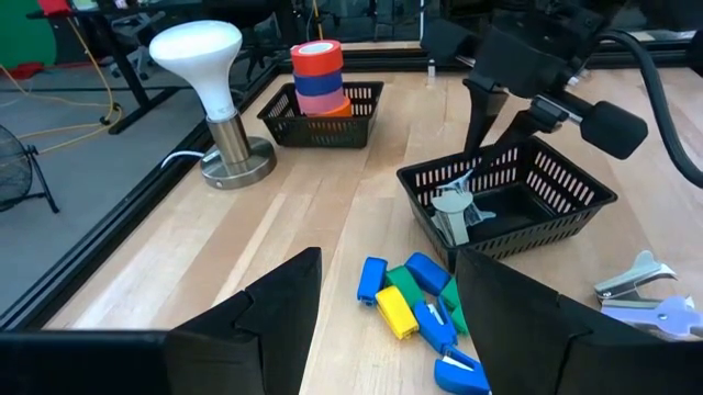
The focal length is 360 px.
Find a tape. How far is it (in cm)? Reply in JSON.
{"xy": [315, 55], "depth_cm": 42.8}
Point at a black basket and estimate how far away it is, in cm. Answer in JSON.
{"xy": [299, 131], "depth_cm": 48.4}
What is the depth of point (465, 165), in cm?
36.6
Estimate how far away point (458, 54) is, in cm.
30.9
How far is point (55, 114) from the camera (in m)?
3.187
